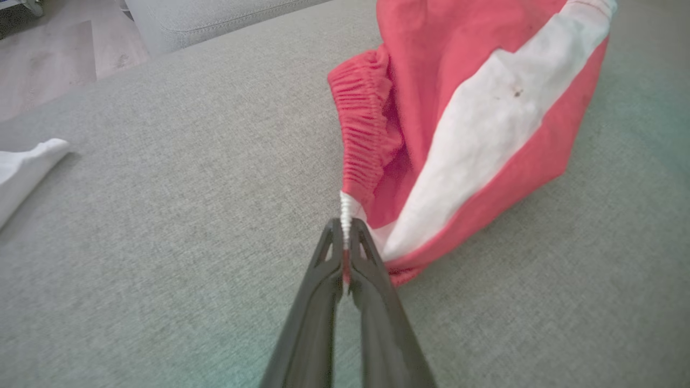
**What's the z-distance of pixel x=188, y=110 from the camera? Roughly is fine. Say it as you would aloud.**
Nineteen centimetres.

**From the camera, how far is pixel x=496, y=91? Roughly is fine. Say it as you would aloud.**
Eleven centimetres.

**Am I right that pixel x=413, y=85 is closer to the camera than pixel x=266, y=144, or not?**
Yes.

**Figure out whether pixel x=466, y=15 or pixel x=398, y=139 is nearer the camera.**
Pixel x=398, y=139.

